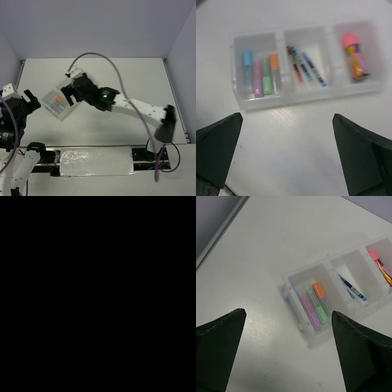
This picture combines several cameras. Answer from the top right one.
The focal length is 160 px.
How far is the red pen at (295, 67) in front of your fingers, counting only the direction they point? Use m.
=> 0.260 metres
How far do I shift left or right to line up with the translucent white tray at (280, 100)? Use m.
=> left 0.024 metres
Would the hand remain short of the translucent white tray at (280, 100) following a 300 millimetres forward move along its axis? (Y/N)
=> N
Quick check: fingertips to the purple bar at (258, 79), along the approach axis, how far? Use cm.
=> 23.0 centimetres
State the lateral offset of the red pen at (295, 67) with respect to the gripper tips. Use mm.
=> right 12 millimetres
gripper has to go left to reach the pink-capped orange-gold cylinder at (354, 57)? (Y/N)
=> N
